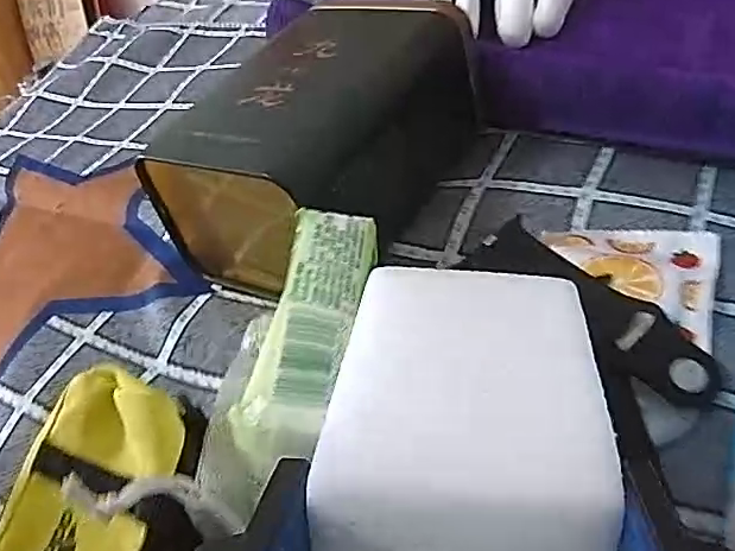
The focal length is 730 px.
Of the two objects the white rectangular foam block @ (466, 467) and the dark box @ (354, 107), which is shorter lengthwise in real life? white rectangular foam block
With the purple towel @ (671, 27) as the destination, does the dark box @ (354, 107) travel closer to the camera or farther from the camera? farther
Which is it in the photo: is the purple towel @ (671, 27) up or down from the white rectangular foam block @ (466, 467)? up
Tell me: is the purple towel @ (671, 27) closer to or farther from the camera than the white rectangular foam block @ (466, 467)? farther
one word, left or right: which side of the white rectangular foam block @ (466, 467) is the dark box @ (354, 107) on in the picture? left
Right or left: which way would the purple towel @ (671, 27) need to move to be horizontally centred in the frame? left
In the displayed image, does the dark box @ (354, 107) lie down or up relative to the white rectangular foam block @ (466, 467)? up
